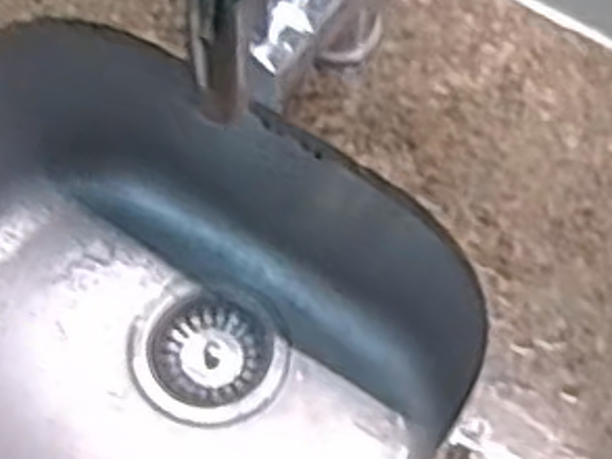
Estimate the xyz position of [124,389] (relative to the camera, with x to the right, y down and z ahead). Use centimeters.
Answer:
(-13.0, 11.5, 83.0)

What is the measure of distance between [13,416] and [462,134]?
1.242ft

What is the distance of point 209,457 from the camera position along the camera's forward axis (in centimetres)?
80.5

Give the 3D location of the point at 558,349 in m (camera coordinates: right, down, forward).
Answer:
(0.131, 0.063, 0.622)

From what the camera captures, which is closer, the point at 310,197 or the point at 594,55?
the point at 594,55

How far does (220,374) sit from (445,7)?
31.8cm

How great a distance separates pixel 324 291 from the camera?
855 mm

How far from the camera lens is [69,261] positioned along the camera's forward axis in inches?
33.93

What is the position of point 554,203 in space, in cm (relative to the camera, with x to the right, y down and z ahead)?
(13.5, -1.4, 65.8)

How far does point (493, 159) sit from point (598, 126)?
6.5 centimetres

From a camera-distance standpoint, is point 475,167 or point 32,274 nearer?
point 475,167

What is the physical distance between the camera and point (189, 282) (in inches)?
34.47

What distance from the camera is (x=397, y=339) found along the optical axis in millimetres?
824

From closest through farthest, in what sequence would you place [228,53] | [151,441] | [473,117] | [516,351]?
1. [228,53]
2. [516,351]
3. [473,117]
4. [151,441]

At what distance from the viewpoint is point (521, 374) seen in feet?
2.020

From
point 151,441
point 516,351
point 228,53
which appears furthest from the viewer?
point 151,441

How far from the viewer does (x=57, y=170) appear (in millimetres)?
851

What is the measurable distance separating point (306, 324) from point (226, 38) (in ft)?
1.645

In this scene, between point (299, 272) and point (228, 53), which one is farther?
point (299, 272)

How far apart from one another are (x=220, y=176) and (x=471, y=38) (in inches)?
9.42

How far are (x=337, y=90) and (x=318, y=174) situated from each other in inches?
6.89

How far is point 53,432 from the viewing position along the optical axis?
813 millimetres

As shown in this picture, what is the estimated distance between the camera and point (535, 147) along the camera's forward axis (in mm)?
675
